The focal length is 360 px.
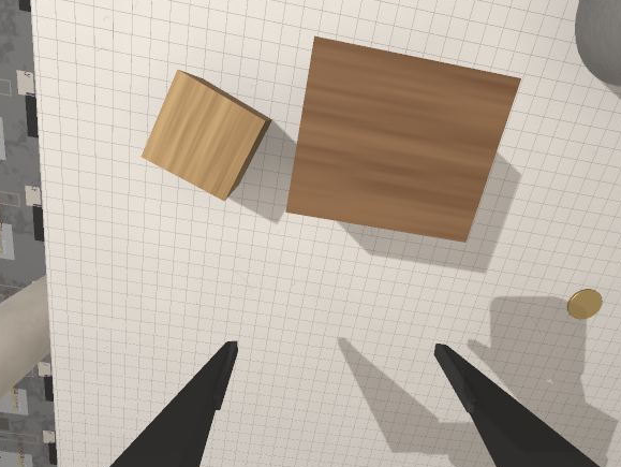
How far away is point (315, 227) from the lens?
235mm

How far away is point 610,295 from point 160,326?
0.318m

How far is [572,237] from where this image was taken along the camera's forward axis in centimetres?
24.1

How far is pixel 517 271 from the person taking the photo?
24.8 centimetres

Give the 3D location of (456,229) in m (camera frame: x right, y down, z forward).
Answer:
(0.058, -0.002, 0.145)

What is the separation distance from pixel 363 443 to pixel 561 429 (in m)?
0.161

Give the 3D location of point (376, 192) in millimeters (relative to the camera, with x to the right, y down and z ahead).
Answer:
(25, -16, 139)

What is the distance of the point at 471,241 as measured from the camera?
24.0cm

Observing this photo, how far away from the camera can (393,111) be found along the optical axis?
13.0cm

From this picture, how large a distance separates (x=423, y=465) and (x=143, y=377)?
0.784 feet

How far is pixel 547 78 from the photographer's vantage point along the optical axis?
21.1 cm

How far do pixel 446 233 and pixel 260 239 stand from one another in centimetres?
12.7

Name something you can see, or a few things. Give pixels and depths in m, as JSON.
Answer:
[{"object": "cube", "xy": [205, 135], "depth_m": 0.173}, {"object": "block", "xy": [396, 140], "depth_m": 0.134}, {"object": "coin", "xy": [585, 304], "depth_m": 0.255}]

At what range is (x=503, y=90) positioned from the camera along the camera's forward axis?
0.424 ft

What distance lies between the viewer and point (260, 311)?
25.3 centimetres
